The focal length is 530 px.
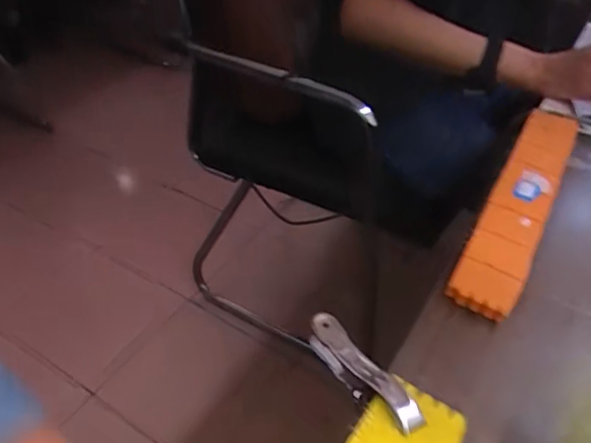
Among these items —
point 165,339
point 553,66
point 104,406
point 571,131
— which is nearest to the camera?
point 571,131

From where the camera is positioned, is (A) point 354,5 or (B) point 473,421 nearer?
(B) point 473,421

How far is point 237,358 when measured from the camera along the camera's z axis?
4.030ft

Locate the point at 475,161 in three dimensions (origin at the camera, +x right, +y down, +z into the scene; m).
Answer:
(0.304, -0.101, 0.918)

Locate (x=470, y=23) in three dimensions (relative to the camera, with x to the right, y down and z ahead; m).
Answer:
(0.258, -0.293, 0.802)

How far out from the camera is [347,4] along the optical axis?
0.730m

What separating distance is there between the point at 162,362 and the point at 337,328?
0.967 m

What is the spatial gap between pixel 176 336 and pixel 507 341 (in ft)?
3.310

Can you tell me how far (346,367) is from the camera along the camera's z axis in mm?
395

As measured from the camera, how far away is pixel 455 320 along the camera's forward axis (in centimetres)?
43.2

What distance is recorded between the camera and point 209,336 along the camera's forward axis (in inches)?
49.72

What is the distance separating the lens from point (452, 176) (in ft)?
3.095

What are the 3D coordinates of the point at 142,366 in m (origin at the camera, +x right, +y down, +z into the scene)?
(-0.374, 0.356, 1.280)

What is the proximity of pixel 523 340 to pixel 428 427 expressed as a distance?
122 mm

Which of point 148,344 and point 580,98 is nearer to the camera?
point 580,98

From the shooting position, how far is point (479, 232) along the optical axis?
18.80 inches

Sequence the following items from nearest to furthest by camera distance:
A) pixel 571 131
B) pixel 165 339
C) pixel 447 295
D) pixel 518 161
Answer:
1. pixel 447 295
2. pixel 518 161
3. pixel 571 131
4. pixel 165 339

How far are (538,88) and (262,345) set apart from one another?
79.8cm

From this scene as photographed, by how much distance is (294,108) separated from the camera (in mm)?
867

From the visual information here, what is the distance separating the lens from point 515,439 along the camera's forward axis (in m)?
0.354

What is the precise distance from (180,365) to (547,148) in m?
0.967

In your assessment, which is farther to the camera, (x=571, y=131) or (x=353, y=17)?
(x=353, y=17)

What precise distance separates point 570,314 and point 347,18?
0.505 metres
